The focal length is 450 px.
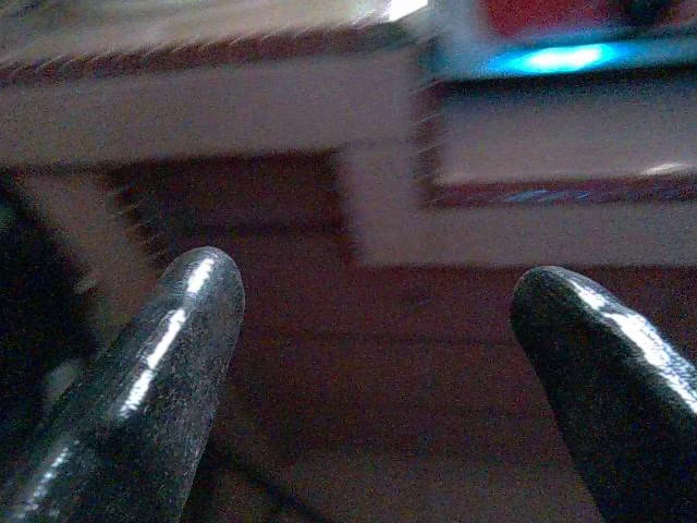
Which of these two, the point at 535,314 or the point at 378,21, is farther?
the point at 378,21

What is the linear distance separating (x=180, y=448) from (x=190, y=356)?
1.4 cm

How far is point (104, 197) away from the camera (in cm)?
40.4

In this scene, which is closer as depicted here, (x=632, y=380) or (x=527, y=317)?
(x=632, y=380)

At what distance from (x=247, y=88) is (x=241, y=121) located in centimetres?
2.5

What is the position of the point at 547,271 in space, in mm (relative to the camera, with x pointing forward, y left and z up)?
(96, -42, -2)

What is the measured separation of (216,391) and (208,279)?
2.2 centimetres

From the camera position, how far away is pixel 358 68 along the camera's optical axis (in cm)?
24.8

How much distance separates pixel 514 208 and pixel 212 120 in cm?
21.0

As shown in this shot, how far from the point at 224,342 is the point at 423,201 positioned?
24.2 cm

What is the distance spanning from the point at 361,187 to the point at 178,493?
0.850ft

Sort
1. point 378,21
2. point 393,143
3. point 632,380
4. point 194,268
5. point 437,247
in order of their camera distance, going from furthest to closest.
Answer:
point 437,247 → point 393,143 → point 378,21 → point 194,268 → point 632,380

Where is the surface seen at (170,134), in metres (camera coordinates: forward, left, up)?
(0.300, 0.124, 0.086)

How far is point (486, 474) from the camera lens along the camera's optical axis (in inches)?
32.48

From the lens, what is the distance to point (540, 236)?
1.047 ft

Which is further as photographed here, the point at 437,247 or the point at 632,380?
the point at 437,247

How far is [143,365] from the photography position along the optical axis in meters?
0.06

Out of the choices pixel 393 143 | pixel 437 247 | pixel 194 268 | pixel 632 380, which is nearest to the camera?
pixel 632 380

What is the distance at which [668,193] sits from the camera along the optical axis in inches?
11.07

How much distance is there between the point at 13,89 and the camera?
291mm

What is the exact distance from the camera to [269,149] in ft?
0.98

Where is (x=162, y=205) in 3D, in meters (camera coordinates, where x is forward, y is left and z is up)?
(0.439, 0.189, 0.055)

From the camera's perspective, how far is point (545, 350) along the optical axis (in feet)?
0.29
